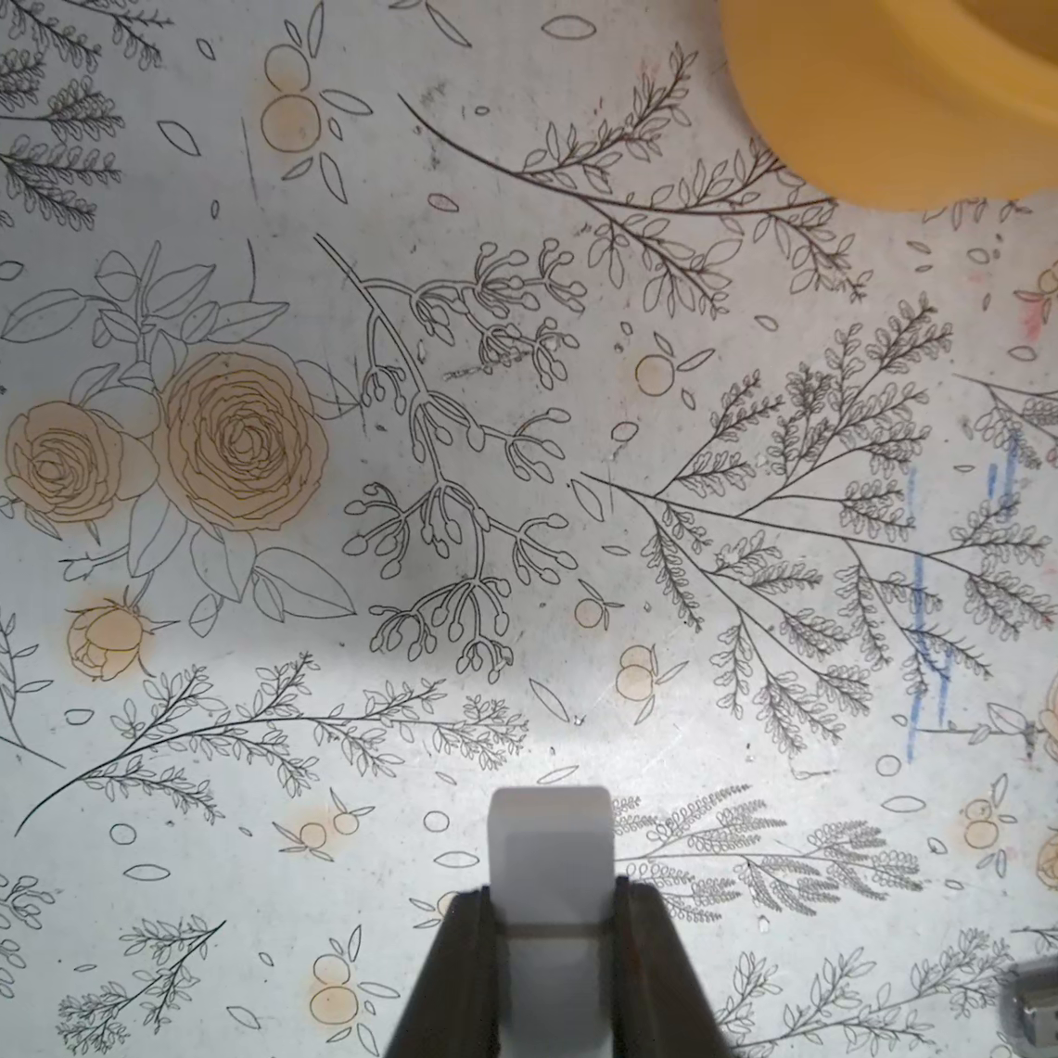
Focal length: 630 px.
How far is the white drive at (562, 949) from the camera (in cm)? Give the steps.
Physical size ≈ 1.4 cm
Endpoints: (503, 950), (606, 949)
Size in the image = √((606 − 503)² + (950 − 949)²) = 103 px
Depth = focal length × physical size ÷ size in the image = 630 × 1.4 ÷ 103 = 8.6 cm
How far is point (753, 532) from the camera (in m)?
0.150
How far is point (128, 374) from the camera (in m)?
0.141
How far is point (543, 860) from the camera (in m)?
0.085
